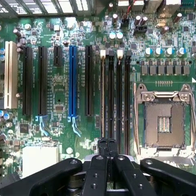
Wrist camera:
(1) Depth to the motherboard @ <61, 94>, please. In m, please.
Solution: about 0.212m
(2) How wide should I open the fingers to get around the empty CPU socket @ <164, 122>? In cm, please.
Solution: about 4.8cm
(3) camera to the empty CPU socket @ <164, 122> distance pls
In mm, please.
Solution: about 201mm
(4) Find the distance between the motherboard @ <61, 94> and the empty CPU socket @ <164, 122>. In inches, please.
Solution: about 5.4in
